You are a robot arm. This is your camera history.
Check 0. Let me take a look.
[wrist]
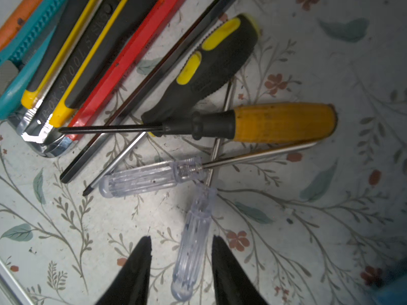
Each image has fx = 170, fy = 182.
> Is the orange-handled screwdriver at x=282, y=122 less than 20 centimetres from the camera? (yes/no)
Yes.
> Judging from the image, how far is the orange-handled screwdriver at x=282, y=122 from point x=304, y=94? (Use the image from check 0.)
3.5 centimetres.
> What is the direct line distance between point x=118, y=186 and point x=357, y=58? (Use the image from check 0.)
17.4 centimetres.
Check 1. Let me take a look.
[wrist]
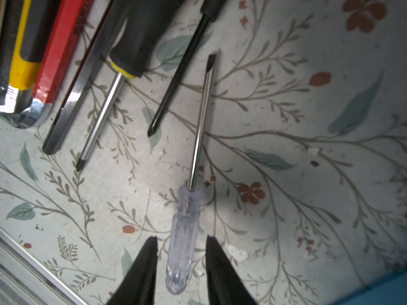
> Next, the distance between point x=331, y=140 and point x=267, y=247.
7.3 centimetres.
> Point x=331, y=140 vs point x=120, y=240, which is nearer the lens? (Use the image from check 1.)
Point x=331, y=140.
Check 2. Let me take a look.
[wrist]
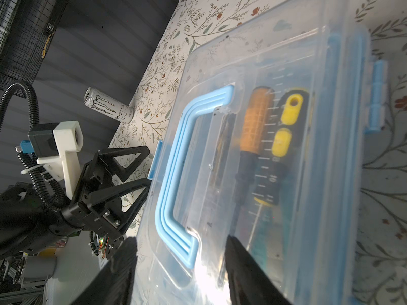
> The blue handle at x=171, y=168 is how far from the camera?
16.5 centimetres.
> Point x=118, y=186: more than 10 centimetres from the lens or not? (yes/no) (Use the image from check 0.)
Yes.
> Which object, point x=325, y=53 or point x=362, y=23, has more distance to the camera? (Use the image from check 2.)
Point x=362, y=23.
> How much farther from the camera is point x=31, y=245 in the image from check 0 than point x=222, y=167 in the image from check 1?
2.4 centimetres.
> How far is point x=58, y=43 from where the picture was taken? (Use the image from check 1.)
8.4 centimetres.
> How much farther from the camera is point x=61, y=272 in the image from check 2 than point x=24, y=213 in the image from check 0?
45.4 centimetres.
